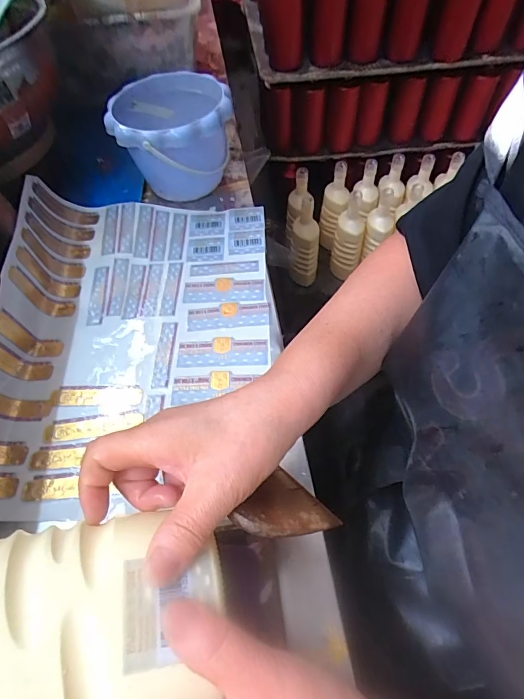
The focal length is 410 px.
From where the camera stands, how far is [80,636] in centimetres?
18.2

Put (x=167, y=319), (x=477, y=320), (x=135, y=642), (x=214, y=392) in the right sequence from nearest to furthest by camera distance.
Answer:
1. (x=135, y=642)
2. (x=477, y=320)
3. (x=214, y=392)
4. (x=167, y=319)

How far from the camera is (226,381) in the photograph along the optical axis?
40.5 centimetres

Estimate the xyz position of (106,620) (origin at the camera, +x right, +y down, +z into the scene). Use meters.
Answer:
(-0.072, 0.125, 0.188)

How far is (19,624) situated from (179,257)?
407 mm

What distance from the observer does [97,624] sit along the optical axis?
186 millimetres

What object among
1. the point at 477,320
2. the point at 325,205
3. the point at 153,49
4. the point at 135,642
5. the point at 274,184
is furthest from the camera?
the point at 274,184

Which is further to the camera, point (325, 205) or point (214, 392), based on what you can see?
point (325, 205)

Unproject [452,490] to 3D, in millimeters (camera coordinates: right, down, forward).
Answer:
(102, 75, 217)

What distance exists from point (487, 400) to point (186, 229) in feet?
1.442

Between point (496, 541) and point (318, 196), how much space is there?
49.98 inches

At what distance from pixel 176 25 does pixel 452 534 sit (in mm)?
751

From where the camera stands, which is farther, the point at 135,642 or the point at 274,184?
the point at 274,184

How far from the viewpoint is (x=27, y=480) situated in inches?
14.28

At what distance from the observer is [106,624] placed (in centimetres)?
18.7

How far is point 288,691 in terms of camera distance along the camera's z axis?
0.176m

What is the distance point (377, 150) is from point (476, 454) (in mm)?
1257

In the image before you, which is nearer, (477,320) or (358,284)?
(477,320)

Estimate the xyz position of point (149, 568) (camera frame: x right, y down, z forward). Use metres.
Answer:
(-0.055, 0.107, 0.198)

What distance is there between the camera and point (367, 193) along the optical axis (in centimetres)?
115.7

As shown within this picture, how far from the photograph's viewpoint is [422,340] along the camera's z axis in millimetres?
246

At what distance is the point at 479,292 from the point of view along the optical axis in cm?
21.4

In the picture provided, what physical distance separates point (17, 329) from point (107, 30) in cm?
49.9
